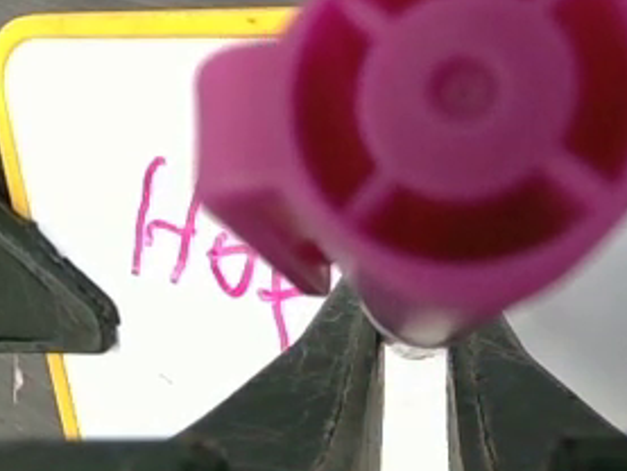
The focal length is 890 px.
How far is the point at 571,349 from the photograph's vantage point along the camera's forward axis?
16.9 cm

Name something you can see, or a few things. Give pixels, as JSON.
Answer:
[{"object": "writing", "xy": [209, 243]}, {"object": "pink marker", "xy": [465, 114]}]

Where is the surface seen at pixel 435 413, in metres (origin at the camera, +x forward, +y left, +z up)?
(0.192, -0.027, -0.038)

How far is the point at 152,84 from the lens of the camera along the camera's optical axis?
0.674 ft

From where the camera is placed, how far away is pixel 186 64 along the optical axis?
0.197 metres

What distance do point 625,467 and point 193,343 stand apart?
198 millimetres

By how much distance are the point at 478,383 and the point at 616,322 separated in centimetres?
7.7

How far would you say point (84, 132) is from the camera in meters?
0.223

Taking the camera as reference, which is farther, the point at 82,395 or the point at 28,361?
the point at 28,361

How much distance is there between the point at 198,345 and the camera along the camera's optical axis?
0.226 metres

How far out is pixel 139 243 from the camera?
0.226 meters

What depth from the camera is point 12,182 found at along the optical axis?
24.5cm

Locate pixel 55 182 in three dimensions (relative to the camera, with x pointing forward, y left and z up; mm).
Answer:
(235, 65, 14)

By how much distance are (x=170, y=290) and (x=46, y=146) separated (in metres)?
0.049

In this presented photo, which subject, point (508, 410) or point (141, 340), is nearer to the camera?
point (508, 410)

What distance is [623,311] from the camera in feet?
0.524

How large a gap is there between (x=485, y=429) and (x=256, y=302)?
0.429 ft

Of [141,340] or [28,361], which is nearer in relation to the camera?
[141,340]
